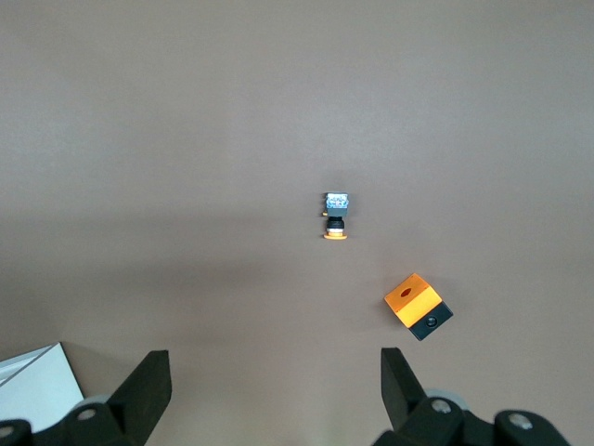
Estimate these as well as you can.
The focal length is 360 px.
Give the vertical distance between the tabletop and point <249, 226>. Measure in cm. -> ~0 cm
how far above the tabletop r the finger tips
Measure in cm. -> ~46 cm
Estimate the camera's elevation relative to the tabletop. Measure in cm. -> ~61 cm
